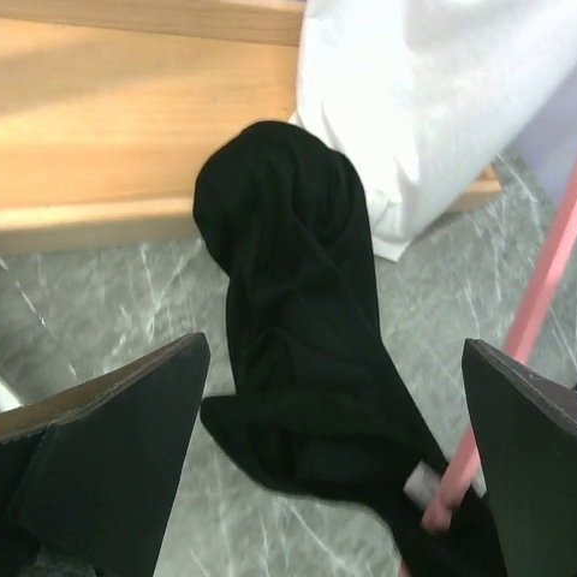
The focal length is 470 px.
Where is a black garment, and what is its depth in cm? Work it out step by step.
Pixel: (291, 247)
Edges: (202, 419), (383, 347)
Span in the image = sqrt((383 - 202)^2 + (419 - 347)^2) = 195 px
Physical span ≈ 16.4 cm
Depth = focal length * physical span / span in the image = 470 * 16.4 / 195 = 39.5 cm
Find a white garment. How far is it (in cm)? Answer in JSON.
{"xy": [420, 89], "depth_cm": 41.4}
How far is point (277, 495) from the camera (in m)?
0.392
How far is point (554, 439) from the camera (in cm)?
8.2
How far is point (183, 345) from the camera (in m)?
0.131
